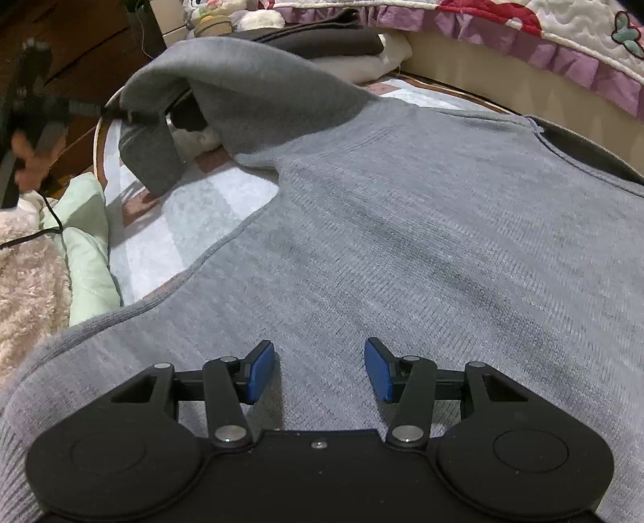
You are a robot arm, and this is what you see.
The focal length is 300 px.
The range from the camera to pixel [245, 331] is 18 centimeters.
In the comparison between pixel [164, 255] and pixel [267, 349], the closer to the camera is pixel [267, 349].
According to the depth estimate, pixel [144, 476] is 4 centimeters from the camera.
